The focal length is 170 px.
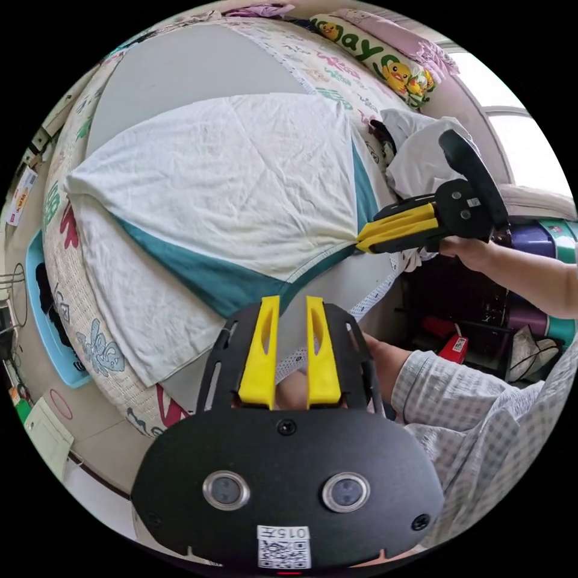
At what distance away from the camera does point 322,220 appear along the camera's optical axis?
0.22m

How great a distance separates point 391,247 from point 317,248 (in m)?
0.10

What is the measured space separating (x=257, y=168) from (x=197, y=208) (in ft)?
0.30

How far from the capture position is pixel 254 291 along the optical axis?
0.19 m

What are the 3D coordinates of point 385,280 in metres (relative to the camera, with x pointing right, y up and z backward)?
(0.184, 0.028, -0.298)

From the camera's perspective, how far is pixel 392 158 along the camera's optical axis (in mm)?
296

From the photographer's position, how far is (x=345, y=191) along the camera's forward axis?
9.14 inches

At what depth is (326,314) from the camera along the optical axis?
10.2 cm

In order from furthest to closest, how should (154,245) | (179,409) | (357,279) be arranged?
(357,279), (179,409), (154,245)

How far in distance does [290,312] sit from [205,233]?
14.2 cm

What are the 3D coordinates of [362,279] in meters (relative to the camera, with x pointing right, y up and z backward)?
(0.121, 0.025, -0.267)

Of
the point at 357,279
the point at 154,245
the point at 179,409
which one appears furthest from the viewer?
the point at 357,279

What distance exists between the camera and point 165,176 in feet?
0.43

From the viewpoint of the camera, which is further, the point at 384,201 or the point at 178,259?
the point at 384,201

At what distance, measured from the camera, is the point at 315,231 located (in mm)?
217

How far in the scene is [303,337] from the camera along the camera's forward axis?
23.5 cm

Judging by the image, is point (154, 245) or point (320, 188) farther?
point (320, 188)

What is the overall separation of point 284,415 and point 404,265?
0.46 m

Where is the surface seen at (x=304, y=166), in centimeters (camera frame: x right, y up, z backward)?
(2.0, 18.5, -20.2)

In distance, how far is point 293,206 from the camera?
0.20 metres

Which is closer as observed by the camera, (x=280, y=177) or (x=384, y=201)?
(x=280, y=177)

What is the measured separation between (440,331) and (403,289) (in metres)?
0.48

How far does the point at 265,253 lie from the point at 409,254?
0.38 metres
